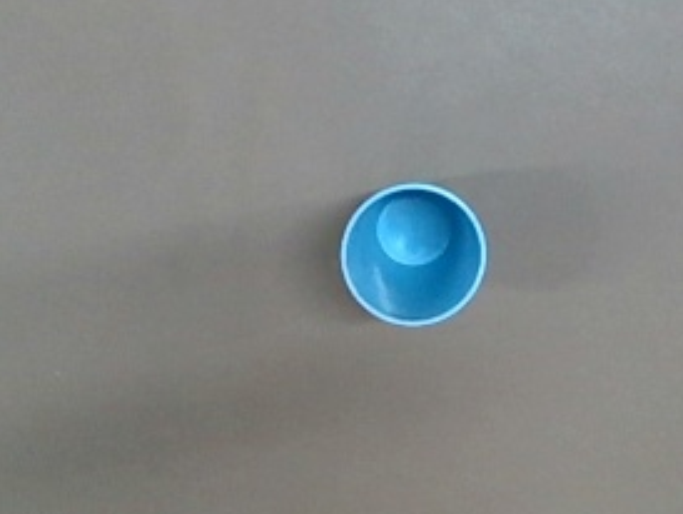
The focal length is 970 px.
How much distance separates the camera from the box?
The camera can't see the box from here.
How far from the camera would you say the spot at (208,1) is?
~0.604 meters
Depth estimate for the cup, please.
~0.624 meters
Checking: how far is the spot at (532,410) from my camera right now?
~0.634 meters
